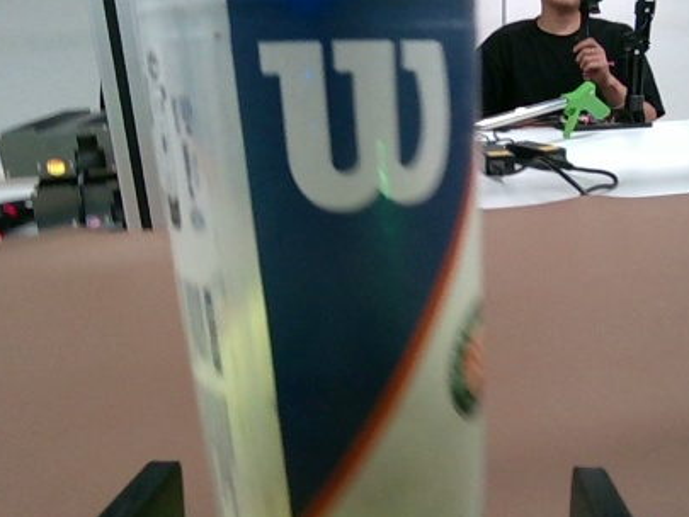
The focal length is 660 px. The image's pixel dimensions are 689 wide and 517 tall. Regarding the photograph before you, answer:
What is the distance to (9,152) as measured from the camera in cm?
75.9

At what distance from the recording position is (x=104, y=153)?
757 mm

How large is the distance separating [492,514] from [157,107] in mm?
216

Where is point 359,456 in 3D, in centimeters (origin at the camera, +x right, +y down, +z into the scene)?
(0.4, 4.4, 14.6)

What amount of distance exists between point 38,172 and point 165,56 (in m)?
0.706

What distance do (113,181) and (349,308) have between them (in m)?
0.683

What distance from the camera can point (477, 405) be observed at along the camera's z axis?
0.164 m

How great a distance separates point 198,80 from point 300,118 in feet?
0.067

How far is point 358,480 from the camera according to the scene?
148mm

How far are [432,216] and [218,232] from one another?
43 millimetres

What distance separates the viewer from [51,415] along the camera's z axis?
14.93 inches

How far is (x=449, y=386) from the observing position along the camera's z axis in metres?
0.152

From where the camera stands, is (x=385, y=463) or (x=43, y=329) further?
(x=43, y=329)

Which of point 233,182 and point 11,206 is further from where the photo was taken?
point 11,206

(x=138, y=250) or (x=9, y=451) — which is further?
(x=138, y=250)

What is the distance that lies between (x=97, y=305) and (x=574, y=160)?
76.0 cm

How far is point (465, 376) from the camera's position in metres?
0.155

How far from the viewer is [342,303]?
135mm

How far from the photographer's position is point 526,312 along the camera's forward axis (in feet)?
1.518

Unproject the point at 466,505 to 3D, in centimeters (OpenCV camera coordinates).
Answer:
(3.2, 6.4, 16.8)

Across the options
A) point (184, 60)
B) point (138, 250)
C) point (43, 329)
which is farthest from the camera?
point (138, 250)

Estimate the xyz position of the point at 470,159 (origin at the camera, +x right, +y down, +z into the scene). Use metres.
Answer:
(0.028, -0.022, 0.143)

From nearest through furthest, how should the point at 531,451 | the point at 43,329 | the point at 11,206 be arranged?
the point at 531,451 < the point at 43,329 < the point at 11,206
